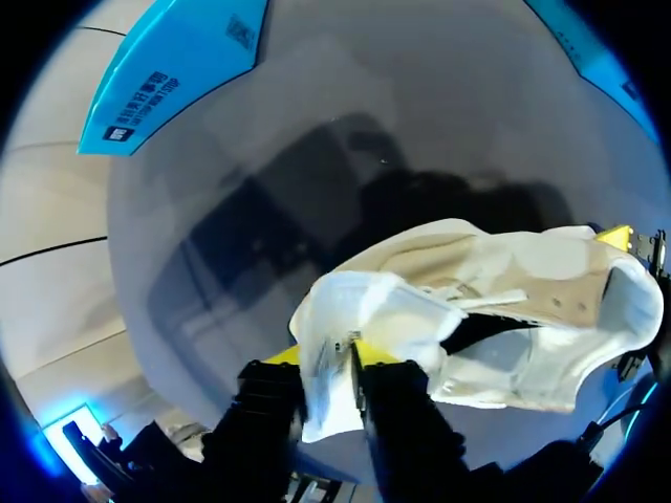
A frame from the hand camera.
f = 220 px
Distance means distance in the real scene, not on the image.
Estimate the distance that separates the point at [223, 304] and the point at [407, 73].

30.2cm.

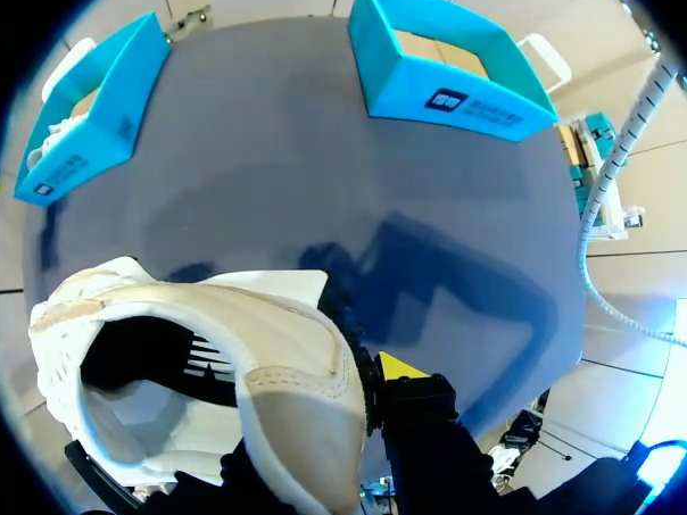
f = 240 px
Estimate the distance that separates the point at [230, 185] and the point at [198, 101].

18.7cm.

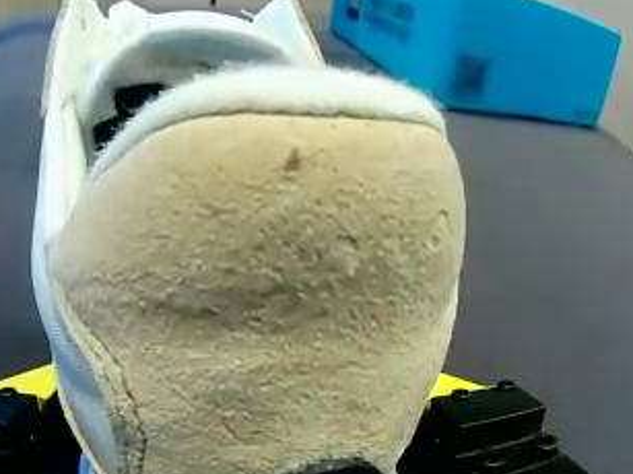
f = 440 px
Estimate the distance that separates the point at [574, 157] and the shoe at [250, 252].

45.6cm.

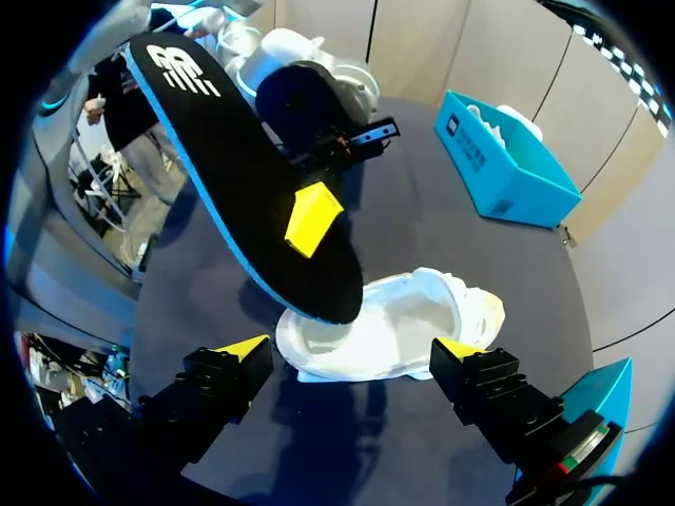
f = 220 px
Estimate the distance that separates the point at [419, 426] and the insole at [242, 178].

31.5cm.

